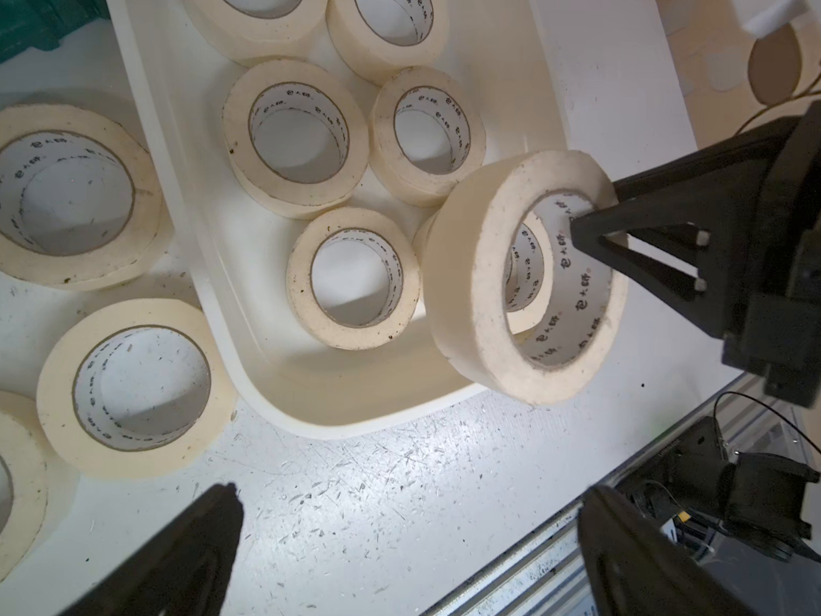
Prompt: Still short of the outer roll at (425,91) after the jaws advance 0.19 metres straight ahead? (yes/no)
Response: yes

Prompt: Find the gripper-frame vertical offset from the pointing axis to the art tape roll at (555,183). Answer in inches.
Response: The gripper should go 2.3 inches up.

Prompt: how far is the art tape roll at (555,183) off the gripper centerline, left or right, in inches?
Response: Looks like 2.6 inches right.

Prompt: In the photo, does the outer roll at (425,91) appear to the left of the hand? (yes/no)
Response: no

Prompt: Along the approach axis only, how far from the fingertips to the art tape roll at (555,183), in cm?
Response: Still 10.6 centimetres.

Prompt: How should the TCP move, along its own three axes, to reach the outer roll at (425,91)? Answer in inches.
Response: It's 0.6 inches right, 3.8 inches up and 13.2 inches forward in the gripper's frame.

